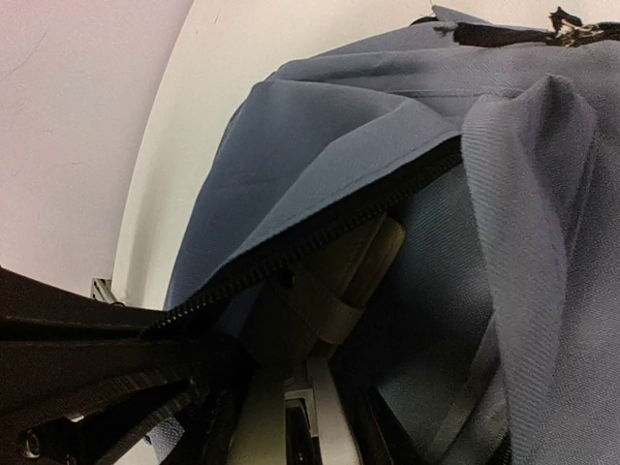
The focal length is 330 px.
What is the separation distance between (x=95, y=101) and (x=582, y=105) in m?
0.663

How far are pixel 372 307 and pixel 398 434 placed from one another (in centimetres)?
7.8

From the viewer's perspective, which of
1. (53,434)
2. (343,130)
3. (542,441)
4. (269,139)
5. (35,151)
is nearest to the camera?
(53,434)

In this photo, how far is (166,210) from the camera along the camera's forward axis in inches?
17.75

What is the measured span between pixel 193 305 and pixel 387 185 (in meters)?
0.059

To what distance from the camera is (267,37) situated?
13.84 inches

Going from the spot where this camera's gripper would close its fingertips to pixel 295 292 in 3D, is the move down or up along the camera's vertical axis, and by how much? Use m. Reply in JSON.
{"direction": "up", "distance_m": 0.028}

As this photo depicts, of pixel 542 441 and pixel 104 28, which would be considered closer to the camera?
pixel 542 441

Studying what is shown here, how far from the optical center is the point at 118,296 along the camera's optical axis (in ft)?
1.820

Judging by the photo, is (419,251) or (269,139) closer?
(419,251)

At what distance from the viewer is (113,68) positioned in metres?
0.503

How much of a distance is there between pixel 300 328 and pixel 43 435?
0.100 meters

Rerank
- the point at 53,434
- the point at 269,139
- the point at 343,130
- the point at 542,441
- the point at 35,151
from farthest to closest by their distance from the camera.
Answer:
the point at 35,151 > the point at 269,139 > the point at 343,130 > the point at 542,441 > the point at 53,434

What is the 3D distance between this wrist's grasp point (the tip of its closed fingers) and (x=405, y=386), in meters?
0.053

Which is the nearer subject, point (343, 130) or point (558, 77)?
point (558, 77)

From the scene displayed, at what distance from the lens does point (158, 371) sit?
0.226 ft

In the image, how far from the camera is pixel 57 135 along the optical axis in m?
0.465

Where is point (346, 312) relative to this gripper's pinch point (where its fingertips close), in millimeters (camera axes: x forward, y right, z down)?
(33, 15, -20)

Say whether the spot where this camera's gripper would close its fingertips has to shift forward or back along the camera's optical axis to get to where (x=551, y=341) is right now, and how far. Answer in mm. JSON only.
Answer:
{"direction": "back", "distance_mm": 25}

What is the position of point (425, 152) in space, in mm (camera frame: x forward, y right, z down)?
(88, 35, -23)

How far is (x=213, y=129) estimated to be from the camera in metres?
0.393

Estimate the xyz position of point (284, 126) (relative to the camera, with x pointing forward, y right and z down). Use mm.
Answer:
(160, -9, -53)

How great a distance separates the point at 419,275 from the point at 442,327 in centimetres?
2.3

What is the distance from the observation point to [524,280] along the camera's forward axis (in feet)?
0.233

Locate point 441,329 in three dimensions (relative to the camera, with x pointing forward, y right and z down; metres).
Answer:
(0.120, 0.054, 0.038)

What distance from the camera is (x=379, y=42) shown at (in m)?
0.169

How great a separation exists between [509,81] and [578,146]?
0.123 ft
